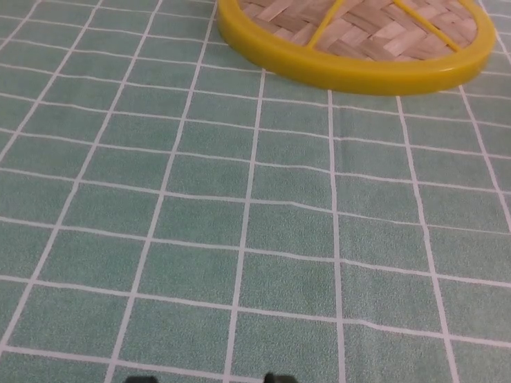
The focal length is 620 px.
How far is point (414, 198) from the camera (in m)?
0.35
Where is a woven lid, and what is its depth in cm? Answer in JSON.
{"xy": [373, 32], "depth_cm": 45.4}
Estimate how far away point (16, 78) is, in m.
0.43
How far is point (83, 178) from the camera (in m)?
0.35
